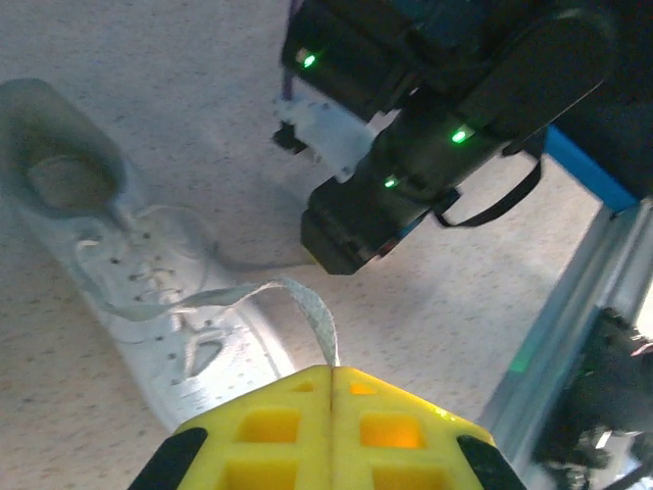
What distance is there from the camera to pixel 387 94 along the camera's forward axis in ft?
0.637

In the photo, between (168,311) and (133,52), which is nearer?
(168,311)

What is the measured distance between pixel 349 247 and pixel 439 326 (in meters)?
0.143

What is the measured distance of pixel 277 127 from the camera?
41.3cm

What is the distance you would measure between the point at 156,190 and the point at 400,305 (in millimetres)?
240

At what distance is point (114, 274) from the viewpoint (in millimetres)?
220

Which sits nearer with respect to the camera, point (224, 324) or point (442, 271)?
point (224, 324)

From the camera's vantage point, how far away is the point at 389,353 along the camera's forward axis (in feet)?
1.122

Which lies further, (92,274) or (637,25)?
(92,274)

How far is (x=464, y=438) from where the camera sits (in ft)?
0.204

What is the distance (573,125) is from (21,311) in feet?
2.181

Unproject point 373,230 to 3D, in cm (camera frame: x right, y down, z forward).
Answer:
(3.1, -0.9, 26.3)

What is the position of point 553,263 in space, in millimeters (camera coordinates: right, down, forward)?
(256, 22, 444)

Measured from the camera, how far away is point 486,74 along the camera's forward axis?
0.158 meters

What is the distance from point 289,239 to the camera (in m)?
0.362

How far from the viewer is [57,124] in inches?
9.70

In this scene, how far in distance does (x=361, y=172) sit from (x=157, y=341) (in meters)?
0.159
